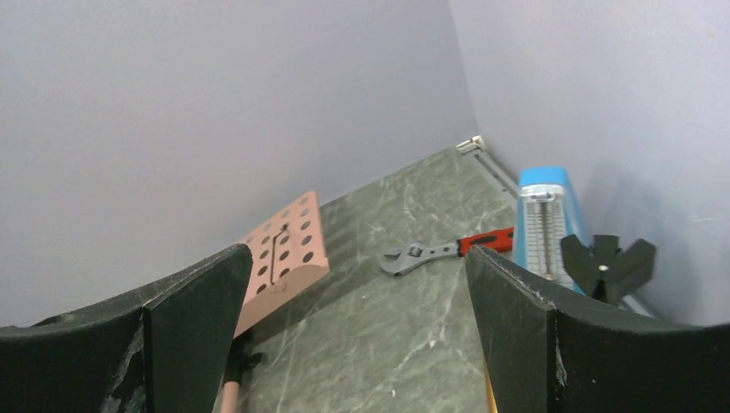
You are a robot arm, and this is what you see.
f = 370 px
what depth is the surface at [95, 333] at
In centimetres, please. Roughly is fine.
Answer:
7 centimeters
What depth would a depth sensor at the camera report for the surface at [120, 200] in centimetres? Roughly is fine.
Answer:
69 centimeters
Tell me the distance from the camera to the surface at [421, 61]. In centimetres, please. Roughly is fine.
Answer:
67 centimeters
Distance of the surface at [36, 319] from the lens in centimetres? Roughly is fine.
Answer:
79 centimeters
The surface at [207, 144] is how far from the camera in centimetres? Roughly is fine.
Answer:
67 centimeters
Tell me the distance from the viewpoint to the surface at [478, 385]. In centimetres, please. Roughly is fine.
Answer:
41 centimeters
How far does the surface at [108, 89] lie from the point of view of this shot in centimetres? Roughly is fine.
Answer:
59 centimeters
